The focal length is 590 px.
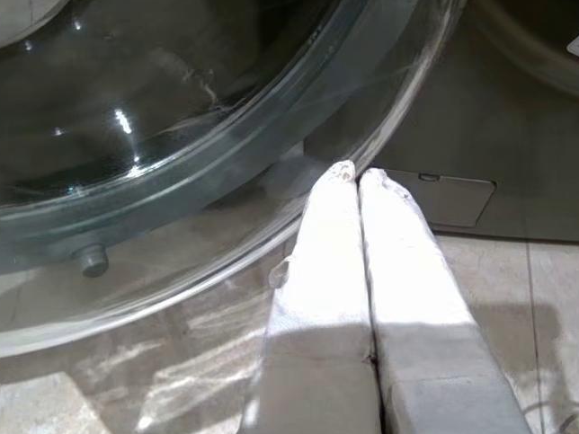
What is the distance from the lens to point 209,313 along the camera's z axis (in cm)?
76.5

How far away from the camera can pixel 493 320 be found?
2.466ft

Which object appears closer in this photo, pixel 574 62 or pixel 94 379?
pixel 574 62

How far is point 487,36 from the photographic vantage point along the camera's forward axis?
51.7 cm

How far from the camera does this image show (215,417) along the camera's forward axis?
698mm

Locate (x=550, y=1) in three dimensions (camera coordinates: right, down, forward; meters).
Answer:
(0.228, -0.189, 0.511)

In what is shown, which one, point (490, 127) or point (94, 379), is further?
point (94, 379)

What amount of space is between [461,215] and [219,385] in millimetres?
373

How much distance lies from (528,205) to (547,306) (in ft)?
0.48

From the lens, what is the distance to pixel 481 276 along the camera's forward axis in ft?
2.58

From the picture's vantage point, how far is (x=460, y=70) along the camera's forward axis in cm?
54.5

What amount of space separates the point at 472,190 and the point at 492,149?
0.08 m

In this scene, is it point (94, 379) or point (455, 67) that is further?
point (94, 379)

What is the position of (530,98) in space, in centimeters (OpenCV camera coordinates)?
(23.2, -11.5, 56.6)

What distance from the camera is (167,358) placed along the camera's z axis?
73.7cm

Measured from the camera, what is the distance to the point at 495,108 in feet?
1.92

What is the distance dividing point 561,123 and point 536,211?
0.551 ft

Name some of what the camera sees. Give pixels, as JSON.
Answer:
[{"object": "round glass door", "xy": [88, 120]}]
